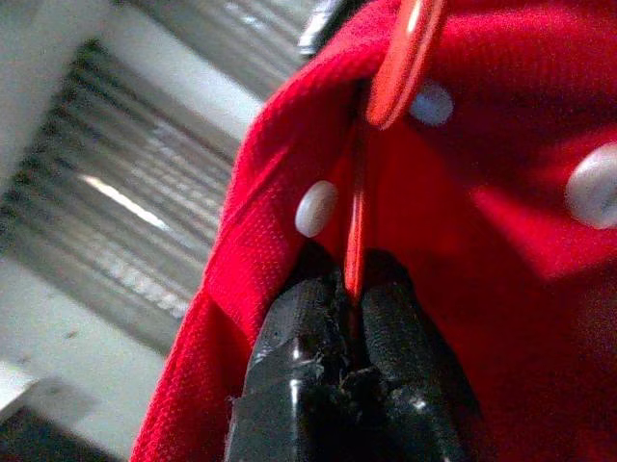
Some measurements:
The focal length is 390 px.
<question>Quick one: depth of the spot at pixel <212, 410>?</question>
<answer>About 8.3 cm</answer>
<question>For this photo, is the spot at pixel <517, 174> or the spot at pixel <337, 358> closer to the camera?</question>
<answer>The spot at pixel <337, 358></answer>
<question>What's the camera depth reading for the spot at pixel <191, 323>?</question>
<answer>About 8.3 cm</answer>
<question>what is distance of the spot at pixel <436, 354> to the camera</question>
<answer>About 6.1 cm</answer>
<question>what is distance of the spot at pixel <501, 41> to the camera</question>
<answer>About 6.0 cm</answer>
<question>From the viewpoint of this shot, is the spot at pixel <338, 349> under 10 cm away? Answer yes or no.</question>
<answer>Yes</answer>
